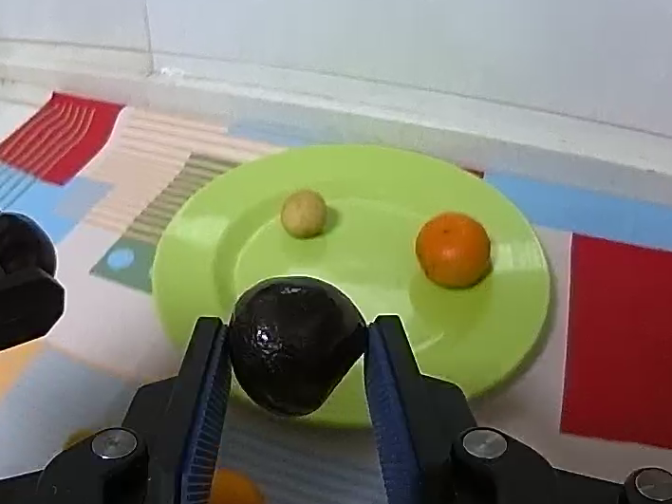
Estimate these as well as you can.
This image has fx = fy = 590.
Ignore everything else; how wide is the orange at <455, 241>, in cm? 4.1 centimetres
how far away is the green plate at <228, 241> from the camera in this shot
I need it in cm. 34.4 centimetres
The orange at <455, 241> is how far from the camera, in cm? 30.0 centimetres
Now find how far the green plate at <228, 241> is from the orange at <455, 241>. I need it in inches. 5.2 inches
